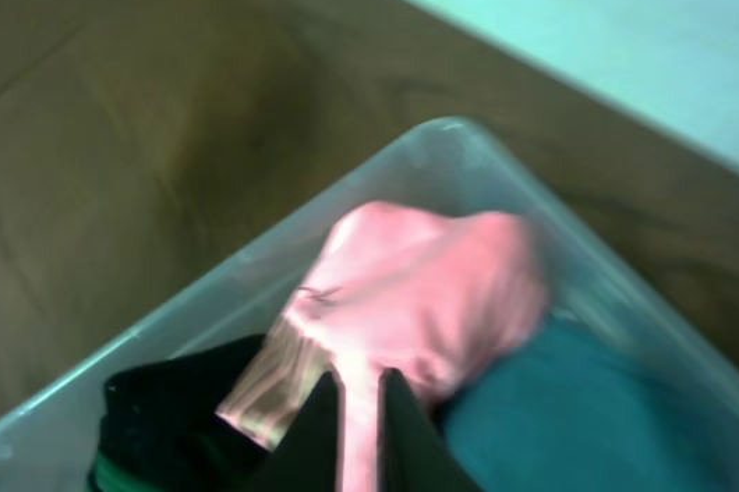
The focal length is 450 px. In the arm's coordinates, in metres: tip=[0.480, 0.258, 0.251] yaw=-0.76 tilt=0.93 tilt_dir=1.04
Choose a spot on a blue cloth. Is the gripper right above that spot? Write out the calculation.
Blue cloth: pixel (570, 423)
Where the gripper would land: (469, 449)
Gap right in the image: about 0.057 m
Gap up in the image: about 0.007 m
Image right, in the arm's axes = (cos(yaw), sin(yaw)) = (cos(-0.76), sin(-0.76)) = (0.725, -0.689)
Image up, in the arm's axes = (-sin(yaw), cos(yaw)) = (0.689, 0.725)
Move = gap right * image right + gap up * image up = 0.057 * (0.725, -0.689) + 0.007 * (0.689, 0.725) = (0.046, -0.034) m
Target = tip + move = (0.480, 0.258) + (0.046, -0.034) = (0.526, 0.224) m
Distance to move = sqrt(0.046^2 + (-0.034)^2) = 0.057 m
Lined up (within 0.02 m)? 0.057 >= 0.02, so no
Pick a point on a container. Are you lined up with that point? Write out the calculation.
Container: pixel (444, 170)
Where the gripper would land: (469, 449)
Gap right in the image: about 0.009 m, after correcting for the viewing angle (in raw pixels, the point is left of the landing spot)
Gap up in the image: about 0.156 m
Image right, in the arm's axes = (cos(yaw), sin(yaw)) = (cos(-0.76), sin(-0.76)) = (0.725, -0.689)
Image up, in the arm's axes = (-sin(yaw), cos(yaw)) = (0.689, 0.725)
Move = gap right * image right + gap up * image up = 0.009 * (0.725, -0.689) + 0.156 * (0.689, 0.725) = (0.114, 0.107) m
Target = tip + move = (0.480, 0.258) + (0.114, 0.107) = (0.594, 0.365) m
Distance to move = sqrt(0.114^2 + 0.107^2) = 0.156 m
Lined up (within 0.02 m)? 0.156 >= 0.02, so no
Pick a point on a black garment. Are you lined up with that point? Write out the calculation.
Black garment: pixel (168, 442)
Where the gripper would land: (469, 449)
Gap right in the image: about -0.148 m
Gap up in the image: about -0.001 m
Image right, in the arm's axes = (cos(yaw), sin(yaw)) = (cos(-0.76), sin(-0.76)) = (0.725, -0.689)
Image up, in the arm's axes = (-sin(yaw), cos(yaw)) = (0.689, 0.725)
Move = gap right * image right + gap up * image up = -0.148 * (0.725, -0.689) + (-0.001) * (0.689, 0.725) = (-0.108, 0.101) m
Target = tip + move = (0.480, 0.258) + (-0.108, 0.101) = (0.372, 0.359) m
Distance to move = sqrt((-0.108)^2 + 0.101^2) = 0.148 m
Lined up (within 0.02 m)? 0.148 >= 0.02, so no
